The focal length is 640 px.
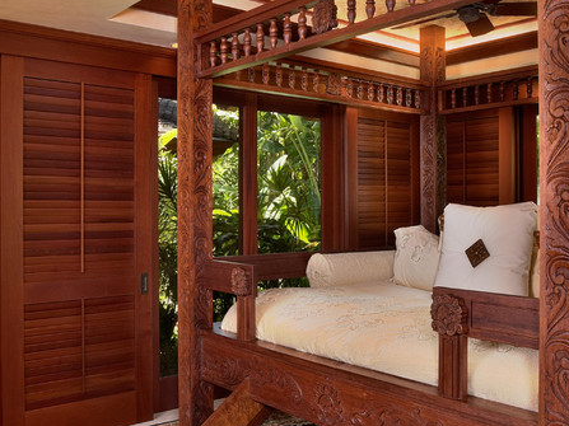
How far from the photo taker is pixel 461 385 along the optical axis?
79.8 inches

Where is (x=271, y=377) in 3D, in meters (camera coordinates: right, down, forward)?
(-0.05, 0.72, 2.80)

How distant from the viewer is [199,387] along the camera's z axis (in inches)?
128

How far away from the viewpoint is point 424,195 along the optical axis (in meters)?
4.65

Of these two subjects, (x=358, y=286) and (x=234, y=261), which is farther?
(x=358, y=286)

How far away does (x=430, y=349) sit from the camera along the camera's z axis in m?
2.24

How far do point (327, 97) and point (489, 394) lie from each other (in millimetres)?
2128

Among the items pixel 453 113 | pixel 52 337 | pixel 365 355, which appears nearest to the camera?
pixel 365 355

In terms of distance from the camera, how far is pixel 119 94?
159 inches

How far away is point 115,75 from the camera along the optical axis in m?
4.03

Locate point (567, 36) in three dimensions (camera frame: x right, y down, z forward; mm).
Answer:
(725, -452, 1630)

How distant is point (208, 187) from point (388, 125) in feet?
7.29

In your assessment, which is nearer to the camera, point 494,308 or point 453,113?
point 494,308

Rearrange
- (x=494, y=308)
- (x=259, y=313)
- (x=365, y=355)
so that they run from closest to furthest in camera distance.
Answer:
(x=494, y=308) → (x=365, y=355) → (x=259, y=313)

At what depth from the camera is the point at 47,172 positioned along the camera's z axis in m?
3.78

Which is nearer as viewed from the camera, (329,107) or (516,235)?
(516,235)

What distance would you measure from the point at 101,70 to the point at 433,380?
282 cm

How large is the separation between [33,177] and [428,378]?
102 inches

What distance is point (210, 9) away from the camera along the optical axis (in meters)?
3.21

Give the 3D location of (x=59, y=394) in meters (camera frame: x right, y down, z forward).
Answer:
(-1.32, 1.08, 3.82)

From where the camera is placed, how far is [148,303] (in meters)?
4.16

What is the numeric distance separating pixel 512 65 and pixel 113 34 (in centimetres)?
281

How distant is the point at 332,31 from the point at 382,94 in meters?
1.80
